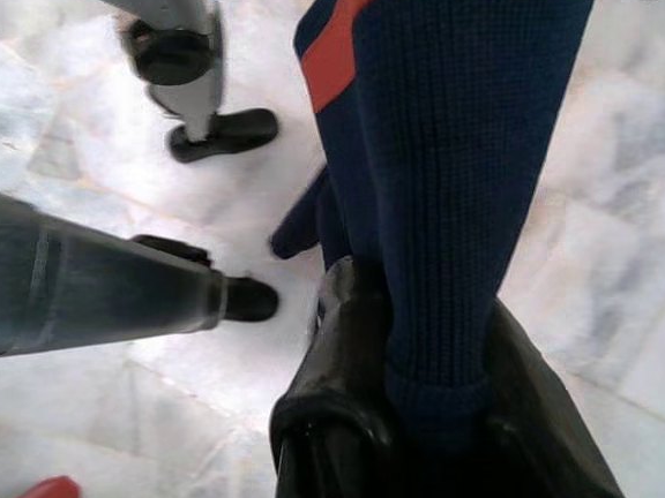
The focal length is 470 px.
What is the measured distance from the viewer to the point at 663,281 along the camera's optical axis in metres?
0.778

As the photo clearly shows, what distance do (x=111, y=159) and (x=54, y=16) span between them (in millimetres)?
294

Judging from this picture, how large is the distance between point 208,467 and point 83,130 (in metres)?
0.590

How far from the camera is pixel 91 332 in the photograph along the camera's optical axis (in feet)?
0.952

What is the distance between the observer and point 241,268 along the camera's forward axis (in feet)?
2.488

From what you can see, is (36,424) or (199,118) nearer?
(199,118)

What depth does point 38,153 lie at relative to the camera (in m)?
0.786

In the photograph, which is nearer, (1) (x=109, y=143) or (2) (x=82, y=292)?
(2) (x=82, y=292)

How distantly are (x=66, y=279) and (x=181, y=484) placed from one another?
583 mm

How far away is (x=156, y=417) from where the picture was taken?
0.731m

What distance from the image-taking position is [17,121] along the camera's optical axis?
79.5cm

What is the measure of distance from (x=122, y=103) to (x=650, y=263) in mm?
950

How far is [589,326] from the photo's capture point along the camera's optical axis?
30.31 inches

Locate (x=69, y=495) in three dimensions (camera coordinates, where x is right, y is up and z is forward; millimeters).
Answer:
(-392, -367, 708)

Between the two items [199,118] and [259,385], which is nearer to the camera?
[199,118]

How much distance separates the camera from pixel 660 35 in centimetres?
84.9

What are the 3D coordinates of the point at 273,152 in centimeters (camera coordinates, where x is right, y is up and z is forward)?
(-10.0, 16.3, 78.0)
